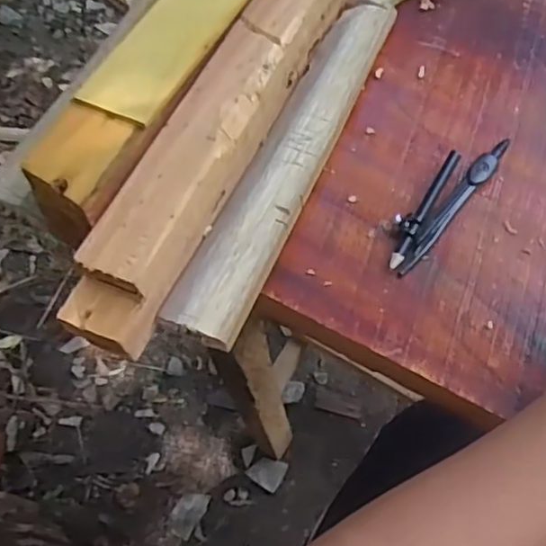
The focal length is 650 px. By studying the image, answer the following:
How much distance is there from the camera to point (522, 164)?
0.372 meters

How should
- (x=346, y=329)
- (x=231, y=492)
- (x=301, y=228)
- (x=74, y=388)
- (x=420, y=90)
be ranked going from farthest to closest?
(x=74, y=388) → (x=231, y=492) → (x=420, y=90) → (x=301, y=228) → (x=346, y=329)

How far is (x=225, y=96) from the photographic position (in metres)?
0.355

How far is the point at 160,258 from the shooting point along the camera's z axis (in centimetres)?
31.9

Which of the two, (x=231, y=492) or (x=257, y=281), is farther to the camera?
(x=231, y=492)

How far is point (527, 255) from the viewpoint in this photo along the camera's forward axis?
13.54 inches

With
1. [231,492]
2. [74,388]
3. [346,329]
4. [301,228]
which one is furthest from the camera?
[74,388]

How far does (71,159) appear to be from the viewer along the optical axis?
0.329 metres

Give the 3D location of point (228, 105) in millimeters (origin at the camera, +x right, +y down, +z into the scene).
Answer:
(-23, -89, 353)

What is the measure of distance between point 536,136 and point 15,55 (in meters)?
1.847

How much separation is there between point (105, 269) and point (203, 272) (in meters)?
0.050

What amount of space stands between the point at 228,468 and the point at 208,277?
0.934 metres

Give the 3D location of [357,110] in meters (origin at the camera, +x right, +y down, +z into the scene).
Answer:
(0.053, -0.102, 0.406)

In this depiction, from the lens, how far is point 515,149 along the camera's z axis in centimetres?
37.8

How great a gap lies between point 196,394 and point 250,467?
7.06 inches

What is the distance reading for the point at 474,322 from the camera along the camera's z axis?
32.8 cm

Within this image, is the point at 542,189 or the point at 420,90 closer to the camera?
the point at 542,189

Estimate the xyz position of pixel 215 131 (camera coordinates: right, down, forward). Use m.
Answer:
(-0.029, -0.073, 0.345)

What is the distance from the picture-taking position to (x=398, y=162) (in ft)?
1.252

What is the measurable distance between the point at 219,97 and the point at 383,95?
0.112 meters

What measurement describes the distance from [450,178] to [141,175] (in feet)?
0.558

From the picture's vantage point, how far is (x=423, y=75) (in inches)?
16.30

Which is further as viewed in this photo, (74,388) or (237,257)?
(74,388)
